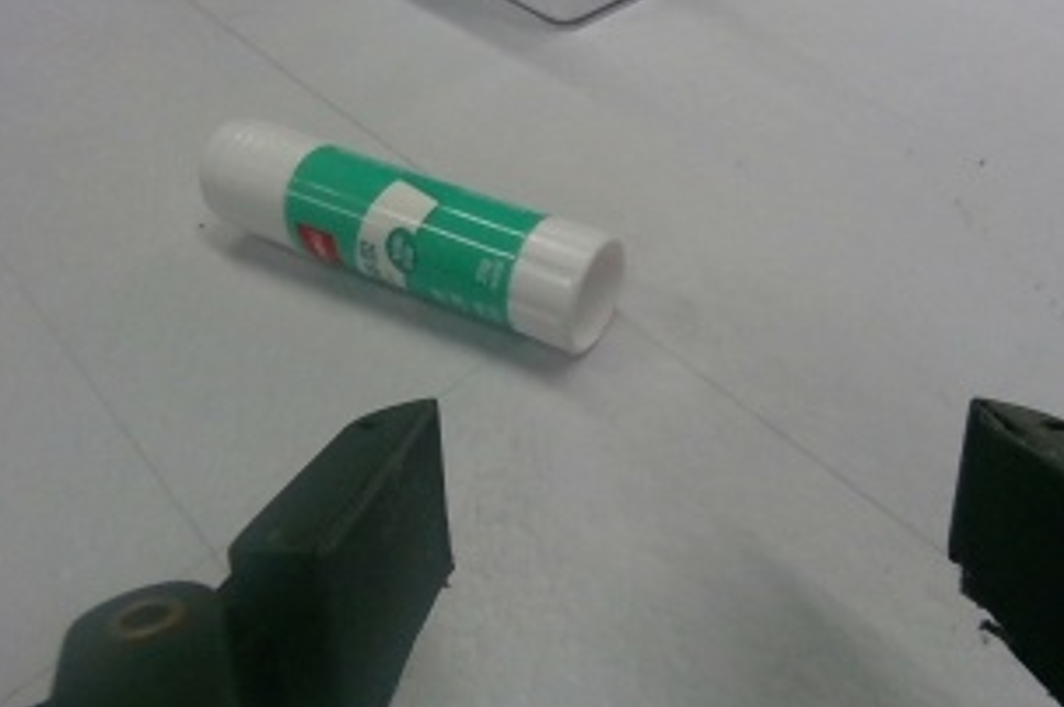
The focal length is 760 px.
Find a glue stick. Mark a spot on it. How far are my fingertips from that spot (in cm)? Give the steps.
Where the fingertips would meet: pixel (692, 449), depth ≈ 11.2 cm
Glue stick: pixel (516, 267), depth ≈ 14.8 cm
Ahead = object depth - fingertip depth = 14.8 - 11.2 = 3.6 cm
Right of the fingertips ≈ -3.1 cm
Down from the fingertips ≈ -3.3 cm
Straight-line distance = √(ahead² + right² + down²) = √(3.6² + (-3.1)² + (-3.3)²) = 5.8 cm
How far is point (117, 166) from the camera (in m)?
0.204
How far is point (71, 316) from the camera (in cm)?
17.1
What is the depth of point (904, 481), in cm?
14.7
